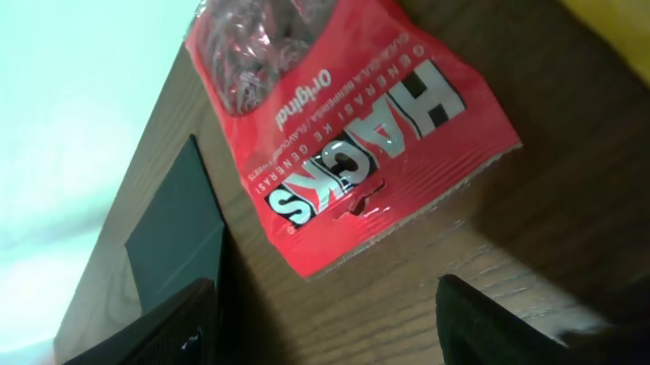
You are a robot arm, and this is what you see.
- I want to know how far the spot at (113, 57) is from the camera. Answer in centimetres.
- 27.6 centimeters
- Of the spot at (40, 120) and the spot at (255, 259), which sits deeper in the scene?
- the spot at (40, 120)
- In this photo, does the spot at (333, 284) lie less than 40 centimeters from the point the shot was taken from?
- yes
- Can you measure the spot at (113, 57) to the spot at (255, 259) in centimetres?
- 21.6 centimeters
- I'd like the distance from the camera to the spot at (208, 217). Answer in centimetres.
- 23.8 centimeters
